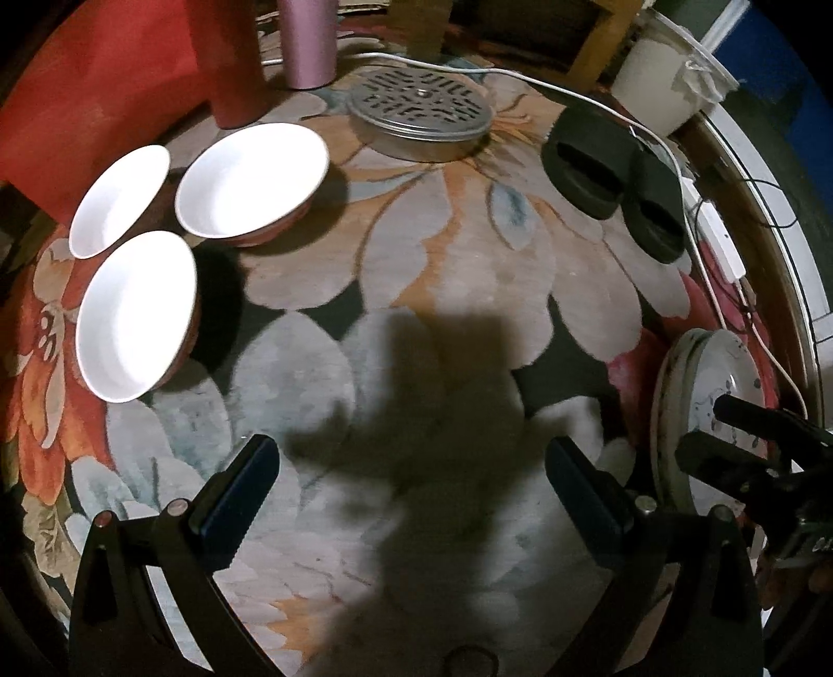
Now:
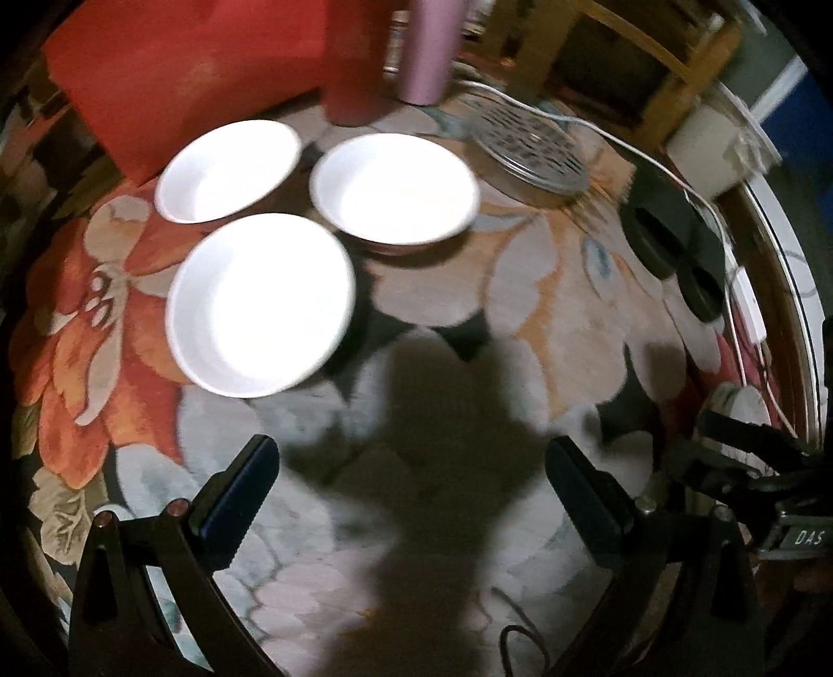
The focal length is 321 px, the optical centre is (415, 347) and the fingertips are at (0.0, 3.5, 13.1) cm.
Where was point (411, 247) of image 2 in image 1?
[259, 234]
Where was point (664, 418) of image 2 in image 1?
[614, 379]
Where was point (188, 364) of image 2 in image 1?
[89, 381]
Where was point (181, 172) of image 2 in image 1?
[88, 212]
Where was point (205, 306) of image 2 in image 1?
[105, 329]
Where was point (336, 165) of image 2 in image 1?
[199, 172]
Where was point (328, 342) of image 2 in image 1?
[179, 345]
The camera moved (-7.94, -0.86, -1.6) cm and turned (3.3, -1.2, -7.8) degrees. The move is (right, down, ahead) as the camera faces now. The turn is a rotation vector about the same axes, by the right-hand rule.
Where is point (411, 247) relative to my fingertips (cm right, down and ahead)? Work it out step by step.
Match in image 1: (259, 234)
Lens distortion: too large to triangulate
Estimated depth ≈ 18.9 cm
Right of the camera ≈ -0.2 cm
Down from the camera ≈ -6.1 cm
Offset = (right, down, depth) − fingertips = (-0.2, -6.1, 18.9) − (0.0, 3.5, 13.1) = (-0.2, -9.6, 5.8) cm
Between the fingers? no
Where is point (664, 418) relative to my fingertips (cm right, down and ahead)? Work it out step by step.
Match in image 1: (614, 379)
Lens distortion: too large to triangulate
Estimated depth ≈ 23.7 cm
Right of the camera ≈ 24.3 cm
Down from the camera ≈ 7.0 cm
Offset = (right, down, depth) − fingertips = (24.3, 7.0, 23.7) − (0.0, 3.5, 13.1) = (24.3, 3.5, 10.6) cm
Between the fingers? no
